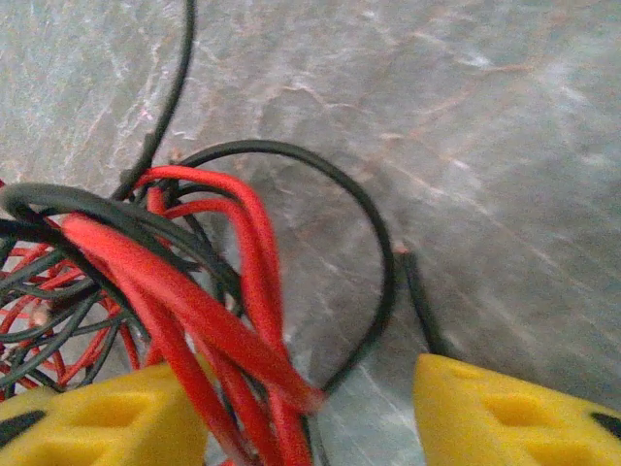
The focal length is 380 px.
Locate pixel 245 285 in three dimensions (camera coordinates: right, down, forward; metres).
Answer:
(-0.013, 0.011, 0.073)

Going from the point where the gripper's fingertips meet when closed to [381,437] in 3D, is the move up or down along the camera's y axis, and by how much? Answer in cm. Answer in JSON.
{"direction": "down", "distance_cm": 2.1}

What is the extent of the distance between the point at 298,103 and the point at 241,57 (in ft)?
0.092

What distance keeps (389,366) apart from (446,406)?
31 mm

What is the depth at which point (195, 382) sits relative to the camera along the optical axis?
63mm

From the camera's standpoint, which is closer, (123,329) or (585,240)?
(585,240)

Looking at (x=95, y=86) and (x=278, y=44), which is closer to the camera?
(x=278, y=44)

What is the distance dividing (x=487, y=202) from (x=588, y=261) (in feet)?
0.073

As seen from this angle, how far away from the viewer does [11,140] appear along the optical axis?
0.221m

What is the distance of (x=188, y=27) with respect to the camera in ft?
0.430

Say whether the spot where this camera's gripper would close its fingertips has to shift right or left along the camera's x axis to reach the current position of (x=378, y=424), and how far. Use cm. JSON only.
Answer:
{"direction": "right", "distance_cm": 1.7}

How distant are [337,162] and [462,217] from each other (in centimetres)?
3.6

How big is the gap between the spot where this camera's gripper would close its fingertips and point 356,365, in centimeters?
1.6

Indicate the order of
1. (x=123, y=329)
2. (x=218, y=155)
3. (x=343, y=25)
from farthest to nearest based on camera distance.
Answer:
(x=123, y=329), (x=218, y=155), (x=343, y=25)

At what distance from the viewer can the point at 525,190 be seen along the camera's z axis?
8.0 cm

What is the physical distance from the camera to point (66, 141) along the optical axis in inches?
7.31

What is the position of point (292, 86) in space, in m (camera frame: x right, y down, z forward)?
(-0.006, -0.042, 0.110)

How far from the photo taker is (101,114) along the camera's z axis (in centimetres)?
16.6

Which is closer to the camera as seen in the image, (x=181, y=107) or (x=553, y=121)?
(x=553, y=121)

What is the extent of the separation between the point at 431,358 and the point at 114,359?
15.2 centimetres

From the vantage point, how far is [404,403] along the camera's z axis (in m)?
0.098

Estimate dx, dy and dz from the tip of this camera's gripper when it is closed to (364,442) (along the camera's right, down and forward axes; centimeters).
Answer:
(1.4, 2.4, 1.2)

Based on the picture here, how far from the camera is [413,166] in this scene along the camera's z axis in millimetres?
92

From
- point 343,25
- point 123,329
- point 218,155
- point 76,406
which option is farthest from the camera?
point 123,329

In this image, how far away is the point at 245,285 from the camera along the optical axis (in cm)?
7.2

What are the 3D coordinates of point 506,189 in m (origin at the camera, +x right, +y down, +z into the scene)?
(0.042, -0.009, 0.082)

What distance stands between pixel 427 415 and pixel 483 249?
38 mm
